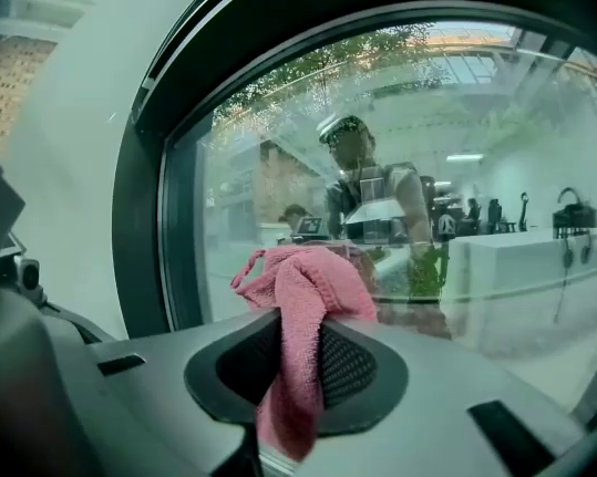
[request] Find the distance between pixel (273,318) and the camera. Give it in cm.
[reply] Around 9.1 centimeters.
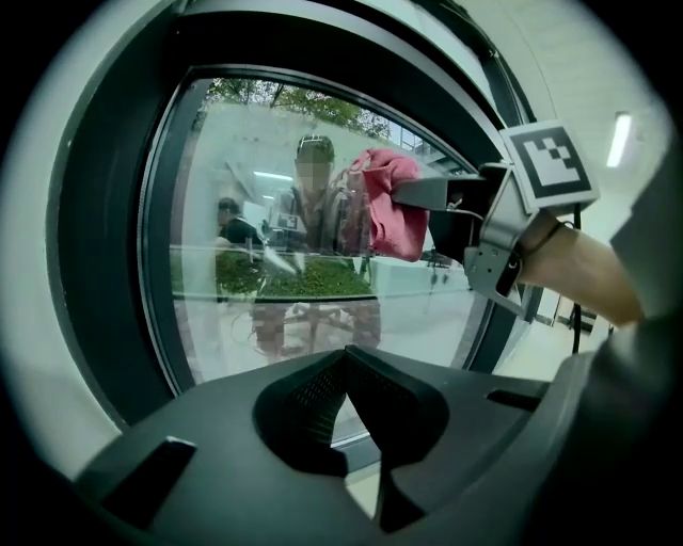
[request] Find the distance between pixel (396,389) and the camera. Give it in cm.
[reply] Around 6.0 centimeters.
